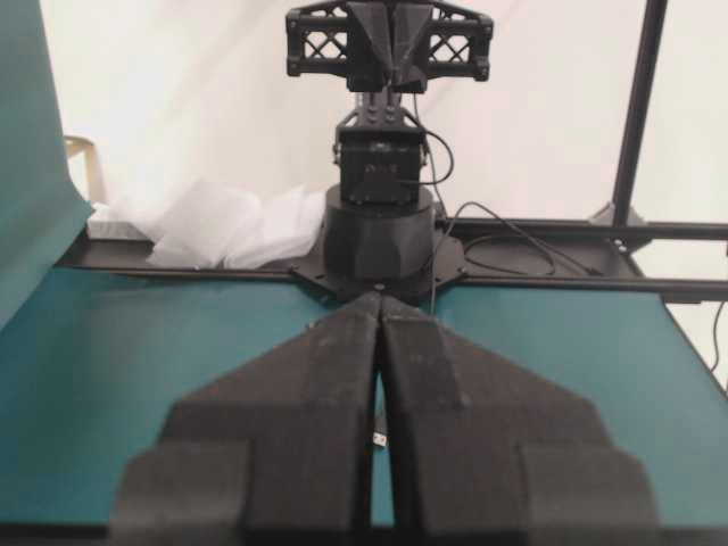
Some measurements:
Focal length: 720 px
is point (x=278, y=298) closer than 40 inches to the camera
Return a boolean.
True
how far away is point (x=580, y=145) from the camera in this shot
47 inches
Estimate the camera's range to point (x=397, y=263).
27 inches
